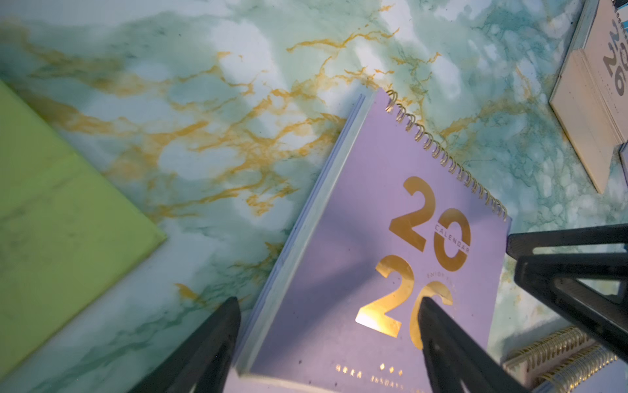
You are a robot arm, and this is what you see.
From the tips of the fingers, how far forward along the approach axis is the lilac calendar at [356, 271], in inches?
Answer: To be level with the lilac calendar at [356, 271], the gripper must still advance 0.7 in.
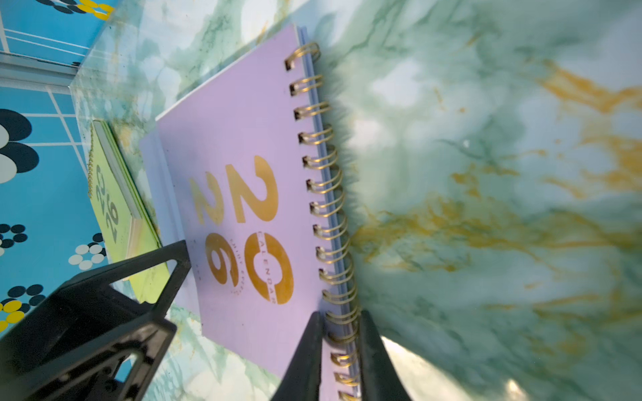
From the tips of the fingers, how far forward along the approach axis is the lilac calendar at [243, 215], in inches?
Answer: To be level with the lilac calendar at [243, 215], the gripper must still advance 1.6 in.
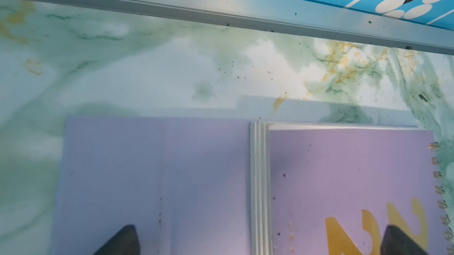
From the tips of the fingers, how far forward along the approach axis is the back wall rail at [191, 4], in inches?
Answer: To be level with the back wall rail at [191, 4], the gripper must still advance 3.9 in.
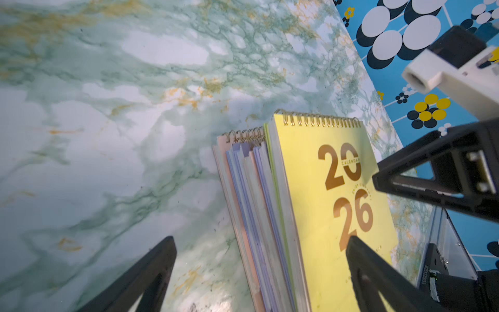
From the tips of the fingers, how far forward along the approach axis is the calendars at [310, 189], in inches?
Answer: To be level with the calendars at [310, 189], the gripper must still advance 1.7 in.
